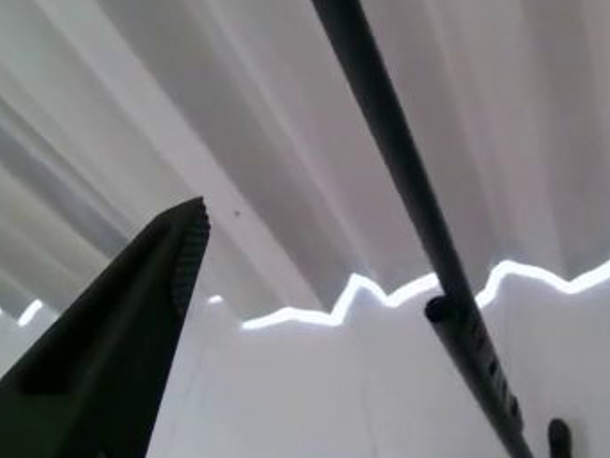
[request] What's the straight distance from point (469, 355) over to point (127, 149) in mm?
[reply] 922 millimetres
[request] Guess how far point (356, 179) is from the lens. (in mm)
[reply] 1114 millimetres
[request] distance point (281, 203) and point (356, 179)
(in mm)
[reply] 184 millimetres
[request] For this image, determine the depth of point (469, 355). (in mm)
[reply] 442 millimetres
[request] Are the camera and point (281, 203) separated by more than 3000 millimetres?
[reply] no
[request] How far is point (213, 405) away from point (367, 392) in mm?
[reply] 391 millimetres
[request] What's the distance from my viewpoint to point (213, 405) in mm?
[reply] 1408 millimetres
